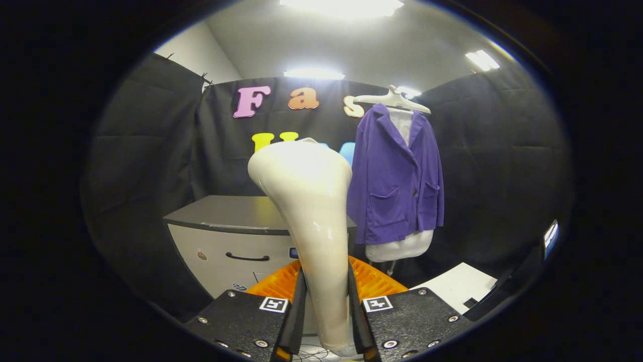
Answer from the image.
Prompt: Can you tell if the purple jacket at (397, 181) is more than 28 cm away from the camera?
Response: yes

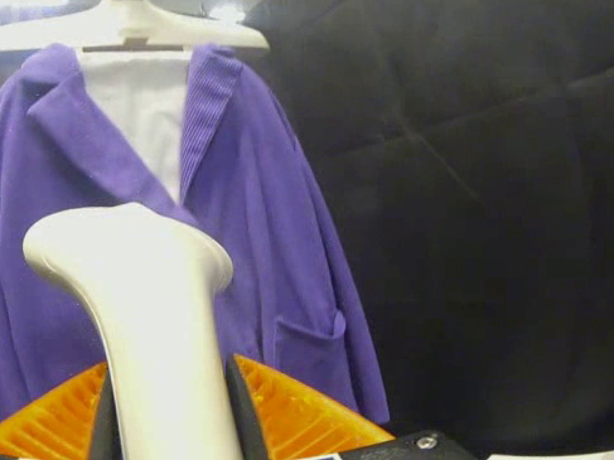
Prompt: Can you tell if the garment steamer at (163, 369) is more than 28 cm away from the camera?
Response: no

